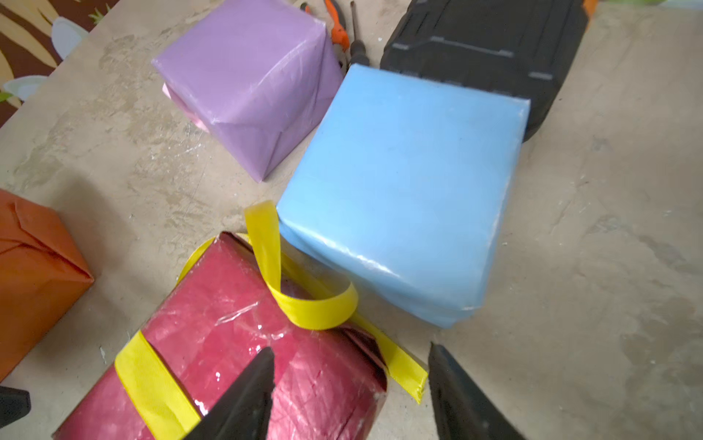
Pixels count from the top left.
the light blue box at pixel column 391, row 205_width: 12.6 centimetres
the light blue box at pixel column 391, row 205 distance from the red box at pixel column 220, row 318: 11.5 centimetres
